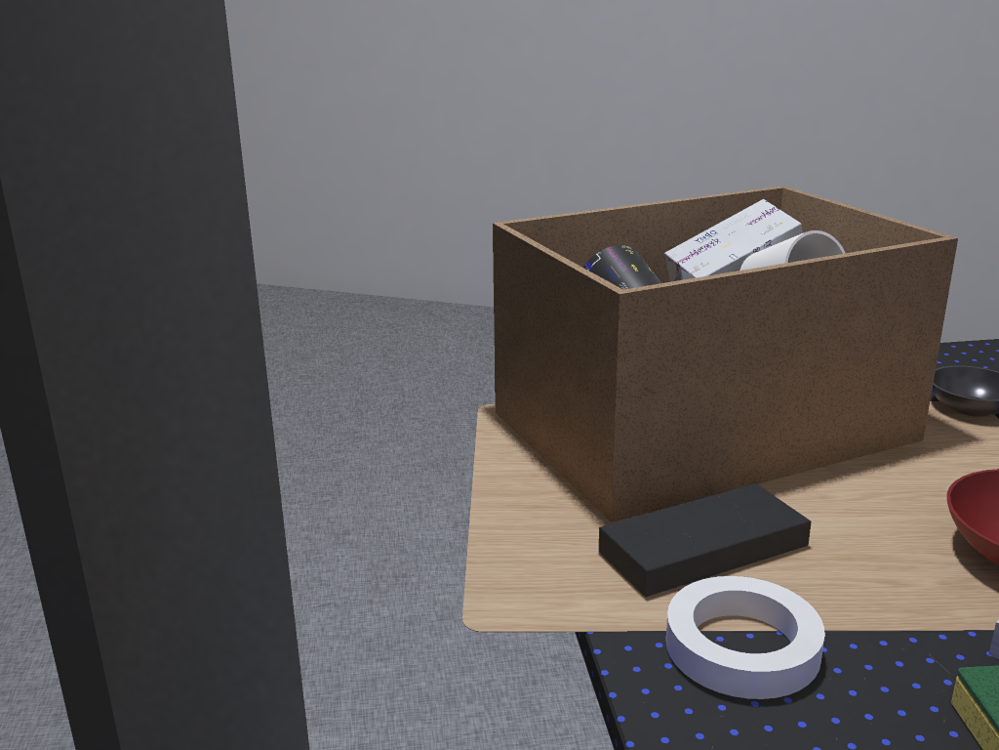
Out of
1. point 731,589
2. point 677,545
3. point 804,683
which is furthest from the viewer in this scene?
point 677,545

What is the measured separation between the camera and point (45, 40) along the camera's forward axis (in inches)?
16.85

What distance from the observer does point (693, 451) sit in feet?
3.034

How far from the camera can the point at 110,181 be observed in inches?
20.59

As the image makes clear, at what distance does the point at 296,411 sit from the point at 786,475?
2.470 m

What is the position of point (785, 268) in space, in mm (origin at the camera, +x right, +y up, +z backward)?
(256, 96, -892)

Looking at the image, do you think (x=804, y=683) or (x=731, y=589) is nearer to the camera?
(x=804, y=683)

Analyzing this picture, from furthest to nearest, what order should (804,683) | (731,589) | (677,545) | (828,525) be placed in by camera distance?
1. (828,525)
2. (677,545)
3. (731,589)
4. (804,683)

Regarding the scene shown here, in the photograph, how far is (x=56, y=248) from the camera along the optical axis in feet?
1.390

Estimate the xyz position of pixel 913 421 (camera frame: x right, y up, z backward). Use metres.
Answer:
(0.431, -0.048, -1.039)

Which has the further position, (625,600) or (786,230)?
(786,230)

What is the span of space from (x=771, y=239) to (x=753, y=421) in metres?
0.219

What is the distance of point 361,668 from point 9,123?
6.121 ft

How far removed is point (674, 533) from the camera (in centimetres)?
84.7

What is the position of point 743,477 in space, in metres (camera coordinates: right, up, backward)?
(0.236, -0.099, -0.964)

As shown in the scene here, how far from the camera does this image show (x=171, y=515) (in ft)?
2.021

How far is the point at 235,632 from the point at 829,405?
593mm

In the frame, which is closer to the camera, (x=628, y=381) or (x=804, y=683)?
(x=804, y=683)

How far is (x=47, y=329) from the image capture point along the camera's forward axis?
405 mm

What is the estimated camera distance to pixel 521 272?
1000 mm

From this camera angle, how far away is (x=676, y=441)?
0.912 m

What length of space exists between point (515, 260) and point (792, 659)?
480mm

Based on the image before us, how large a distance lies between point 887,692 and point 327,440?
250.0 centimetres
